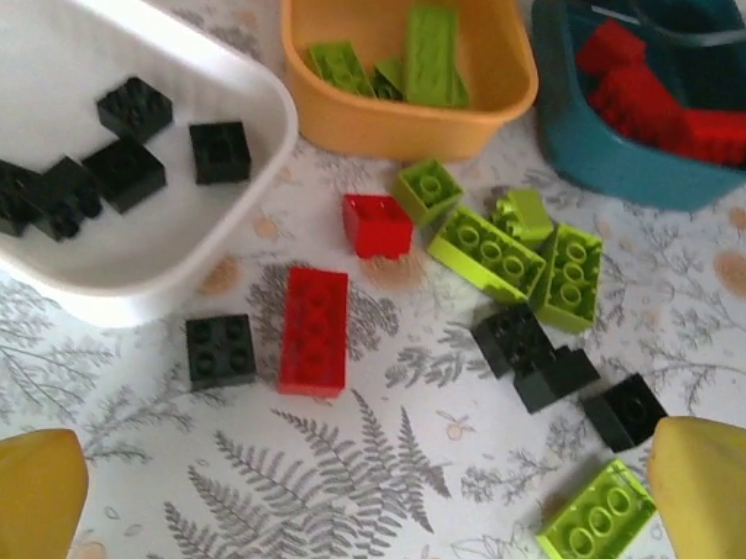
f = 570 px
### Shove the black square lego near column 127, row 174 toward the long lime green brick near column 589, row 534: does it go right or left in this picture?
Right.

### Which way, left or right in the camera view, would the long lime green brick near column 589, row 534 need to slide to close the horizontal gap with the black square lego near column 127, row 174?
Left.

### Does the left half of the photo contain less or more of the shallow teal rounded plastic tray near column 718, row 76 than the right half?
Less.

